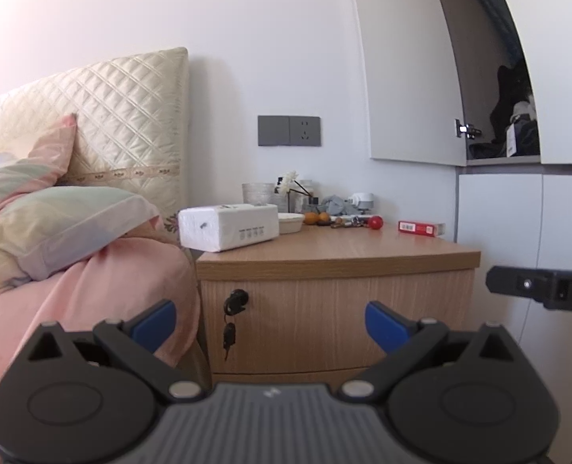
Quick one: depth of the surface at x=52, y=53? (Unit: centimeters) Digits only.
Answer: 60.5
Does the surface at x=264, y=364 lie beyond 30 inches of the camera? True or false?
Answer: False.
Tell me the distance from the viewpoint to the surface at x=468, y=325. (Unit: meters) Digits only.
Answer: 0.760
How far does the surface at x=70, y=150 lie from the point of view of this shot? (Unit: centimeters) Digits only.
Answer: 54.0
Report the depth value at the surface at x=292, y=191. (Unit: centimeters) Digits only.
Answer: 72.3
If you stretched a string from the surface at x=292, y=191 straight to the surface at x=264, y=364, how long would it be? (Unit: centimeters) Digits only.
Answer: 45.2
